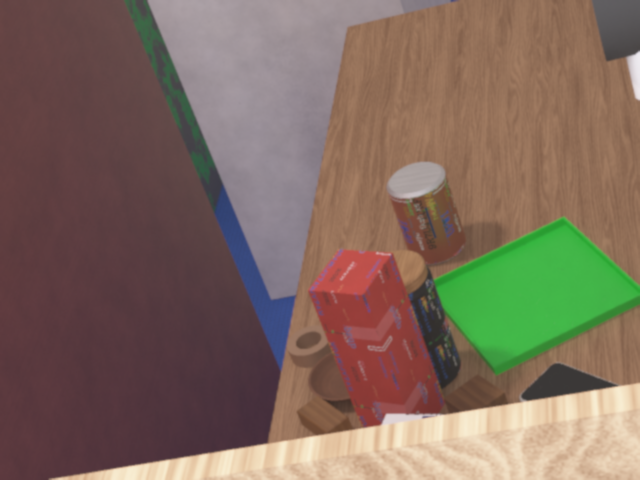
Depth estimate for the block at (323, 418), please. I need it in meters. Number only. 1.66
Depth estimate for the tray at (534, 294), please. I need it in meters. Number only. 1.75
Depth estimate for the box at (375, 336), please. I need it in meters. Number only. 1.53
